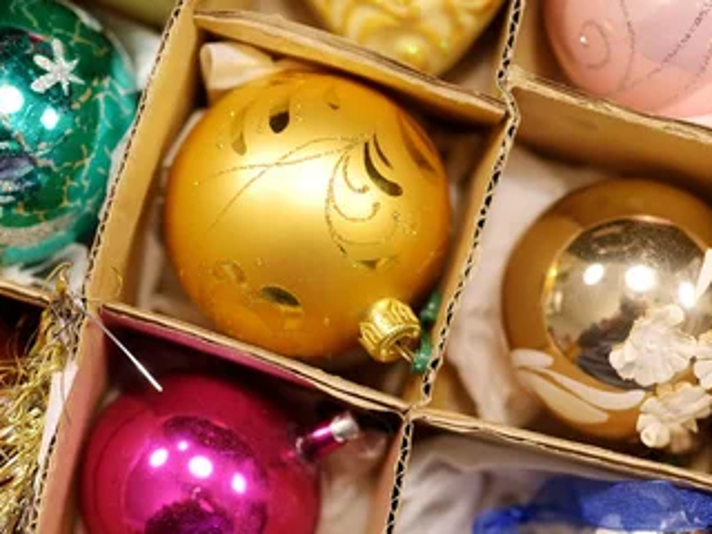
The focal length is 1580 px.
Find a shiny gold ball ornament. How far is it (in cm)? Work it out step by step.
Position in the image: (310, 216)
Endpoints: (216, 103), (414, 348)
Apparent size = √((414 - 216)² + (348 - 103)²) = 315 px
True size ≈ 7.4 cm
Distance from the camera = focal length · true size / apparent size = 1580 · 7.4 / 315 = 37.1 cm
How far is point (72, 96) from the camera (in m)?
0.378
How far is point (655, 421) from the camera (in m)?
0.381
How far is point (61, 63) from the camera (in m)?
0.378
